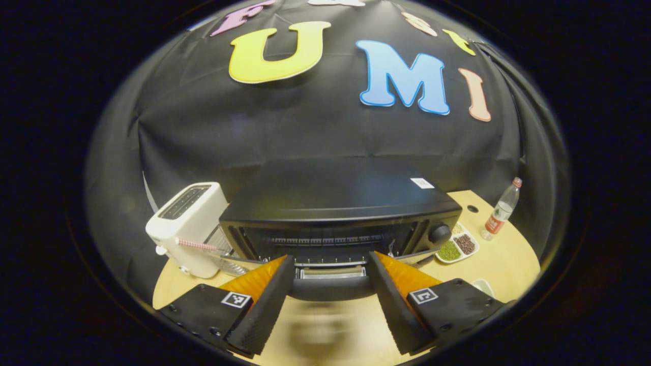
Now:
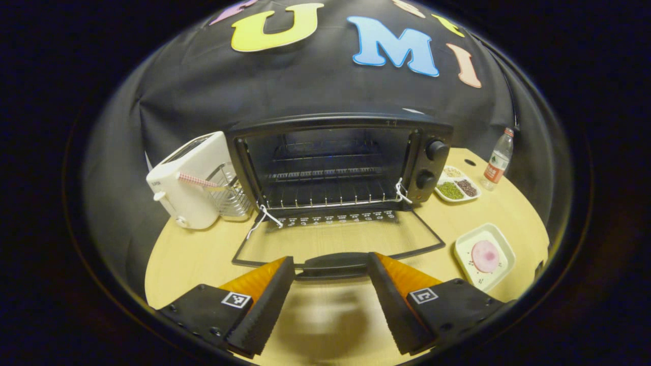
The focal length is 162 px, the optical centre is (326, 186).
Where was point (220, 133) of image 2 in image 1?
[217, 186]
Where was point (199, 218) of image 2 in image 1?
[201, 270]
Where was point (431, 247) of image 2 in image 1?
hidden
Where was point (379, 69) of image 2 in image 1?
[387, 111]
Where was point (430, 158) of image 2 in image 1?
[432, 241]
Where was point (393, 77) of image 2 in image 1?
[402, 119]
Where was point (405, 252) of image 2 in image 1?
hidden
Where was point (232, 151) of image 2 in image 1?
[228, 233]
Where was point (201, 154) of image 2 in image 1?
[198, 214]
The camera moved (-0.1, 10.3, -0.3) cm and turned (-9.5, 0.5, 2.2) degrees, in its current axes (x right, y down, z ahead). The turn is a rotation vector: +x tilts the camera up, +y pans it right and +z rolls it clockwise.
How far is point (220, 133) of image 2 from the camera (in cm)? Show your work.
In image 1: (217, 186)
Lens distortion: too large to triangulate
Depth ≈ 31.4 cm
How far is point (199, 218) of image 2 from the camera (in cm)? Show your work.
In image 1: (201, 270)
Lens distortion: too large to triangulate
Depth ≈ 26.1 cm
